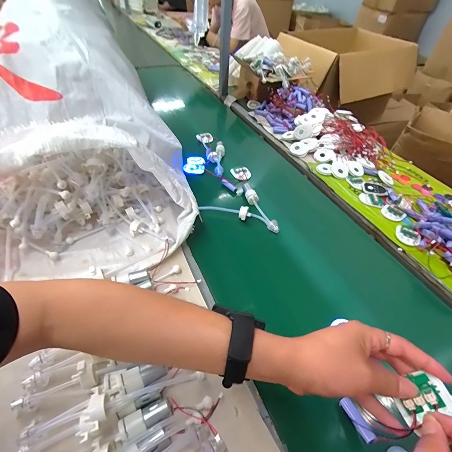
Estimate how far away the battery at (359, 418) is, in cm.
32.6
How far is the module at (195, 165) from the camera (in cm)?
73.7
